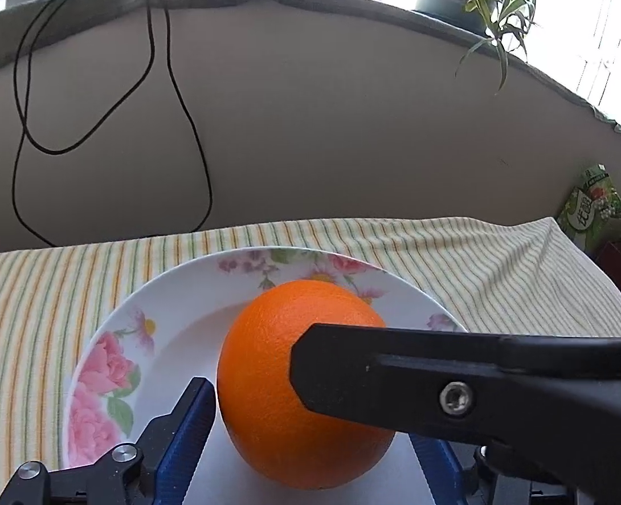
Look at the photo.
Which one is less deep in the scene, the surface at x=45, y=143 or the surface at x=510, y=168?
The surface at x=45, y=143
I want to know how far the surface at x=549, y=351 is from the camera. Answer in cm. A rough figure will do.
Approximately 4 centimeters
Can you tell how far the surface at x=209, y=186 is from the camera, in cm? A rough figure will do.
Approximately 43 centimeters
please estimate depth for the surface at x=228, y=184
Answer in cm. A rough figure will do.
Approximately 44 centimeters
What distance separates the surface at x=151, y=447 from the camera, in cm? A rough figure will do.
Approximately 7 centimeters
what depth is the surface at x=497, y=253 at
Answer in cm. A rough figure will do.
Approximately 28 centimeters
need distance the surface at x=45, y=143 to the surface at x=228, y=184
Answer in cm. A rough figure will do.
Approximately 24 centimeters
